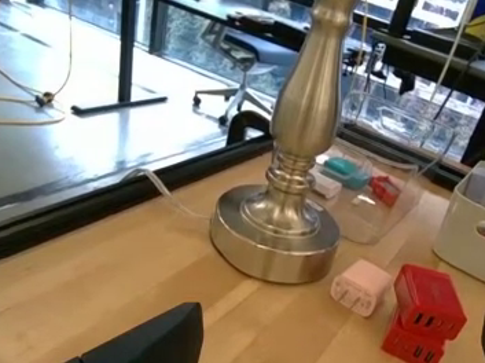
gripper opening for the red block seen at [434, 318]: 5.3 centimeters
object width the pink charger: 4.4 centimeters
